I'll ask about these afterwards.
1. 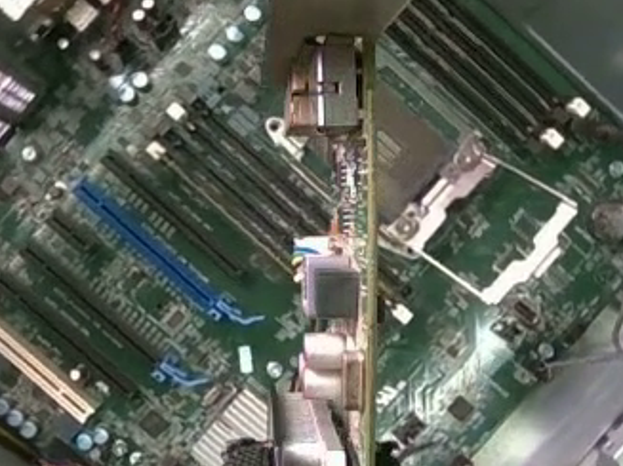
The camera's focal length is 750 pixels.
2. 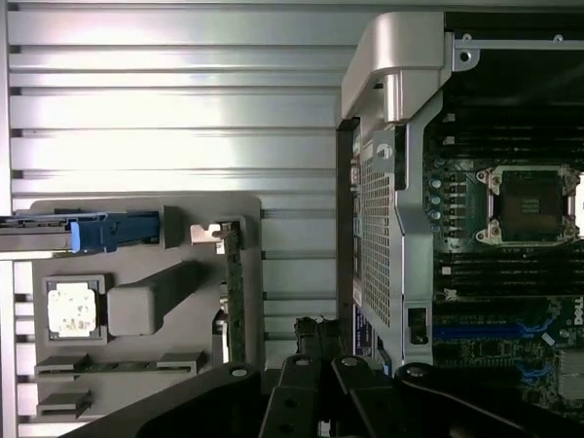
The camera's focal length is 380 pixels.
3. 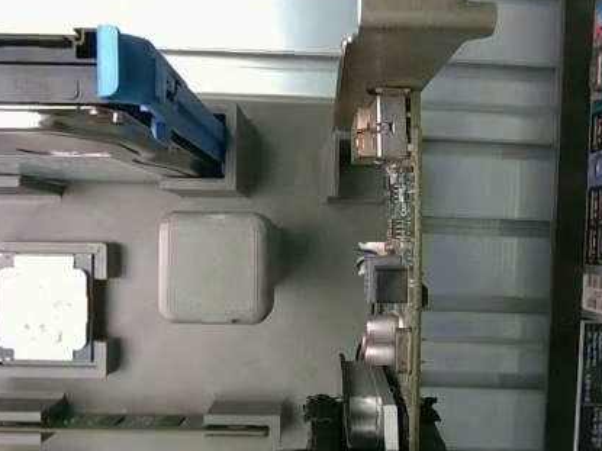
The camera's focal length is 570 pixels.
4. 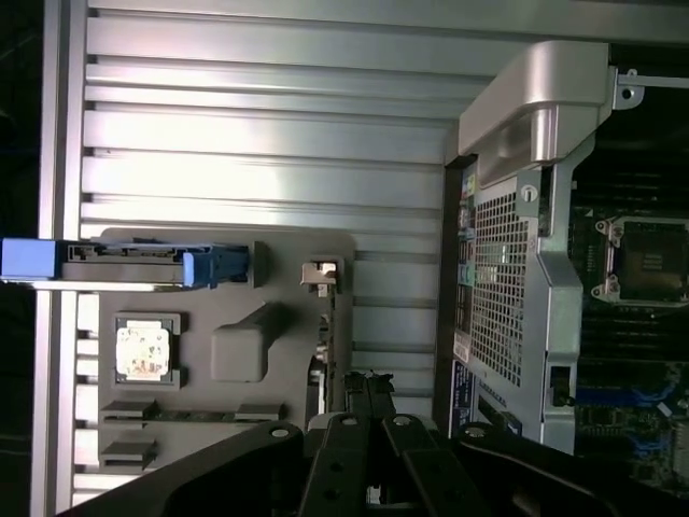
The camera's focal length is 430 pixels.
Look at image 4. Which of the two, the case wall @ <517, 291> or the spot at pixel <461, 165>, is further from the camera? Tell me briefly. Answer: The spot at pixel <461, 165> is further away.
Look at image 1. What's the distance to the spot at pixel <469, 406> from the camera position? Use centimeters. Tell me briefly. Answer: Around 39.0 cm.
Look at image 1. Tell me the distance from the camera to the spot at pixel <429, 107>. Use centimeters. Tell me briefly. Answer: 38.8 cm or so.
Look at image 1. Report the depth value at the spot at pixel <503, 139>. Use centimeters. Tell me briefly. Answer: 39.1 cm from the camera.
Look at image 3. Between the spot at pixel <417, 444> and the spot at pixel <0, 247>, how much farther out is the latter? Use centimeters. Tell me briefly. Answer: Looks like 16.3 cm.
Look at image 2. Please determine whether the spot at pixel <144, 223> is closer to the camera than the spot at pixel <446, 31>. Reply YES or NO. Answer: NO
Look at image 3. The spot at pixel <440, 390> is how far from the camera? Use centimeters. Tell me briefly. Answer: Close to 28.6 cm.
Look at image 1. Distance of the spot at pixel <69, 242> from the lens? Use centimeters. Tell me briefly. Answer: Looks like 36.6 cm.
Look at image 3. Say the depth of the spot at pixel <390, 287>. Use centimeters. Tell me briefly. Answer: Roughly 13.4 cm from the viewpoint.
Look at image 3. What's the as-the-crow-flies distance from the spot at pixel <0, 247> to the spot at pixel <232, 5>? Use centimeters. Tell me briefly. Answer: Around 16.4 cm, point to point.
